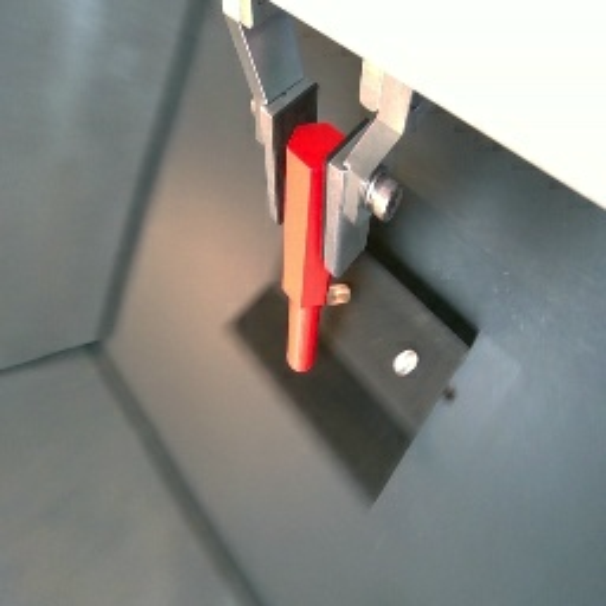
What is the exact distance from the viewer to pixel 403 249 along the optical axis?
0.22 metres

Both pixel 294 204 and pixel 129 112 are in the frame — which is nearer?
pixel 294 204

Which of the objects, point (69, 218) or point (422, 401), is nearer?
point (422, 401)

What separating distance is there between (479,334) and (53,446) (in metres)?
0.36

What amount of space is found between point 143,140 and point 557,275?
0.995ft

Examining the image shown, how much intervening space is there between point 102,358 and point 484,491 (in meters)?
0.35

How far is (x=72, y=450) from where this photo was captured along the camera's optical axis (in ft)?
1.11

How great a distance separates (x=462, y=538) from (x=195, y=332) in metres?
0.22

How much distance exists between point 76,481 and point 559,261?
38.3cm

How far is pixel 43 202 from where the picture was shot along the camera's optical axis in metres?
0.31

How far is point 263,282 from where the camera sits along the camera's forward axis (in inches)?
10.74

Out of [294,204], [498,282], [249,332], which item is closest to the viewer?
[294,204]

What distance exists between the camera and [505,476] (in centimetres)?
20.0

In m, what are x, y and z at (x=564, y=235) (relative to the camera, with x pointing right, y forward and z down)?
(0.132, 0.180, -0.025)

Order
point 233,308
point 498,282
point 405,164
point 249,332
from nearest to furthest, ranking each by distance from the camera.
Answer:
point 498,282 → point 405,164 → point 249,332 → point 233,308

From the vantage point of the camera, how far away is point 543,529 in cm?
19.2

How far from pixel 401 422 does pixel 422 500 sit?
1.57 inches

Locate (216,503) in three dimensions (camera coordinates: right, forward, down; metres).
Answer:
(-0.068, 0.312, 0.128)

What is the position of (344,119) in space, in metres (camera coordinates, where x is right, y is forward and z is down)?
(0.030, 0.233, -0.087)

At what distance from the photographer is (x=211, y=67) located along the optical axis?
0.28 metres

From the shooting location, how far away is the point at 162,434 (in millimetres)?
344

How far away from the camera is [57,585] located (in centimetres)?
29.5

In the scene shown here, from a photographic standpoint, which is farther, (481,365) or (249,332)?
(249,332)
